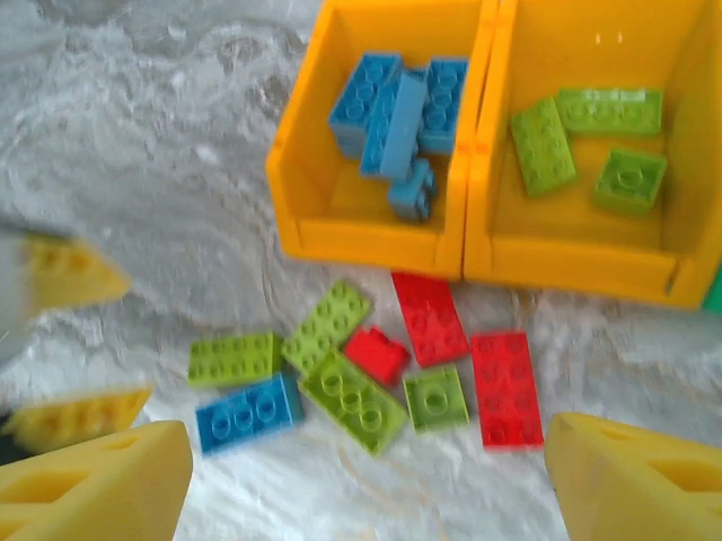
(1) How far are the fingers' ends from the lime green lego @ (x=367, y=411)?
Solution: 17.1 centimetres
(2) In which direction and by how much should the end effector translate sideways to align with the red lego @ (x=500, y=354)?
Solution: Right 7.8 centimetres
(3) Which way is the blue lego @ (x=264, y=408) from the gripper, left or right?
Solution: Left
